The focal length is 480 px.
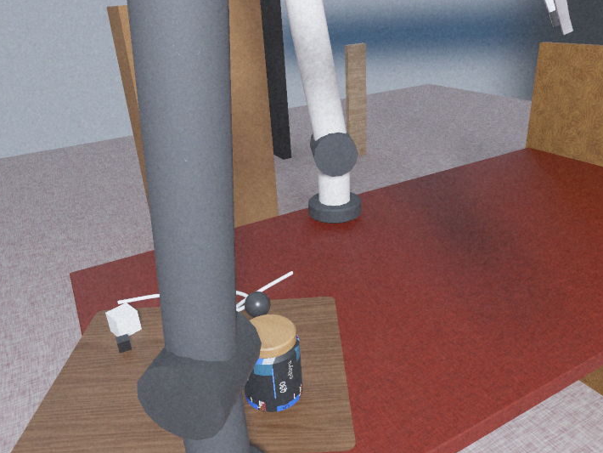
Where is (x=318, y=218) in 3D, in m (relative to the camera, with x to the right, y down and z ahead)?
(0.038, -0.019, 1.106)

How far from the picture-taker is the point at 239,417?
0.439 m

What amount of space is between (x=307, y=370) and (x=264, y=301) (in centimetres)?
14.4

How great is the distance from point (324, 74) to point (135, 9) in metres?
0.741

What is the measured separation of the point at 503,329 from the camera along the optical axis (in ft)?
2.402

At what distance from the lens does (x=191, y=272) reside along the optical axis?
0.347m

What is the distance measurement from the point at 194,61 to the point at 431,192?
3.363 ft

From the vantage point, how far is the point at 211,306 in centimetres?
36.6

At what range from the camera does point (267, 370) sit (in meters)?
0.577

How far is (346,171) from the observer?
3.457 ft

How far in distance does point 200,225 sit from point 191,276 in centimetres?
4.1

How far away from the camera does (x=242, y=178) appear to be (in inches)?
100.87

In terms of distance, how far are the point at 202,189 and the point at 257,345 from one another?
0.608 feet

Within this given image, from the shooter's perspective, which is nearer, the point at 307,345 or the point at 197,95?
the point at 197,95

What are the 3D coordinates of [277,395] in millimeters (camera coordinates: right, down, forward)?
(-30, 207, 596)

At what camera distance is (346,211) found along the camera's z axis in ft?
3.564

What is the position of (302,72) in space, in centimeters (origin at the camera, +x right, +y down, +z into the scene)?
(0.3, -31.6, 99.0)

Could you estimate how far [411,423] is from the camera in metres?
0.585

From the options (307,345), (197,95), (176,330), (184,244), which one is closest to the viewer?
(197,95)

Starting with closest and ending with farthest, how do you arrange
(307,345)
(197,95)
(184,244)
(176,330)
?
(197,95), (184,244), (176,330), (307,345)

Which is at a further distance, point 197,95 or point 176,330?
point 176,330

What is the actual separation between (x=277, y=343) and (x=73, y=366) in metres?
0.343
